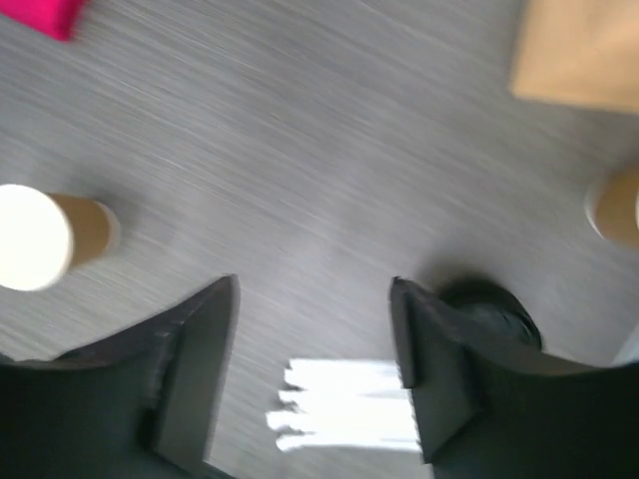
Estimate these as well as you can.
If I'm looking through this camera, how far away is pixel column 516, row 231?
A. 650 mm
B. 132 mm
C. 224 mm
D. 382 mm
D. 382 mm

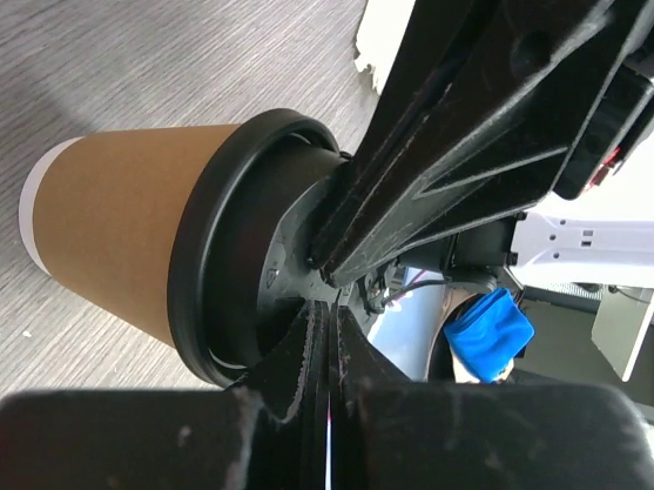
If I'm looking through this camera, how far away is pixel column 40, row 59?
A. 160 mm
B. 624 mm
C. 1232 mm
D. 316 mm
A. 160 mm

